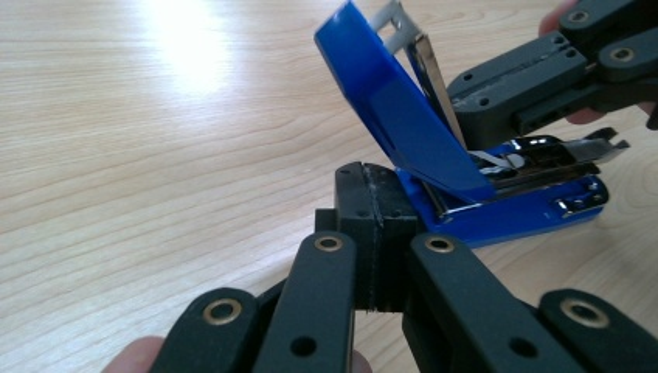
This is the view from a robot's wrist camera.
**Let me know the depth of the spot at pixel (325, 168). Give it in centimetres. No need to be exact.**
Estimated at 17 centimetres.

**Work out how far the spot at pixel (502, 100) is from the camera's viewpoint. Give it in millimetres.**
About 108 millimetres.

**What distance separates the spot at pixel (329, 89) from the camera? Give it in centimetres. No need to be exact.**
Approximately 21 centimetres.

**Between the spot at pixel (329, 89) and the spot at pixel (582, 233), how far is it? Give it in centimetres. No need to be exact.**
Somewhere around 17 centimetres.

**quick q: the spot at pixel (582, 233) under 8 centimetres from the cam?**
no

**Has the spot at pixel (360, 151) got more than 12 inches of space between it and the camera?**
no

